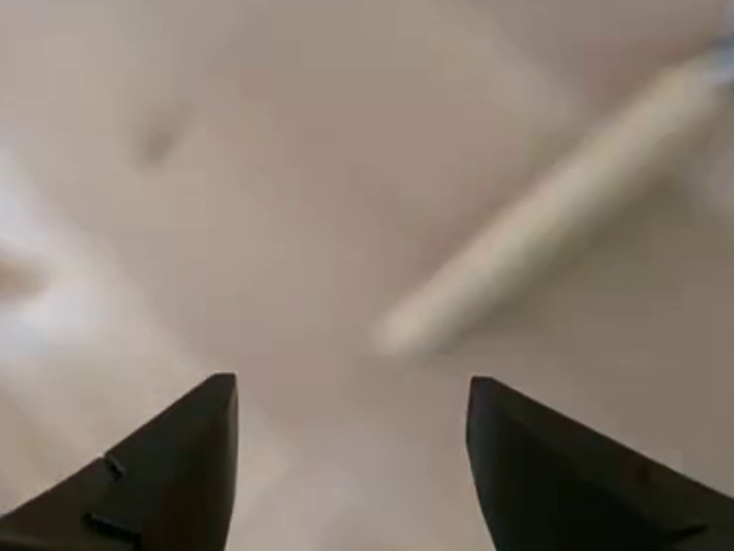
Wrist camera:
wrist image vertical delta from the tool axis to the pale wooden handle at (625, 159) - 3 cm up.
the pale wooden handle at (625, 159) ahead of fingertips along the gripper's pointing direction - 5 cm.
L/R of the pale wooden handle at (625, 159) w.r.t. gripper - Right.
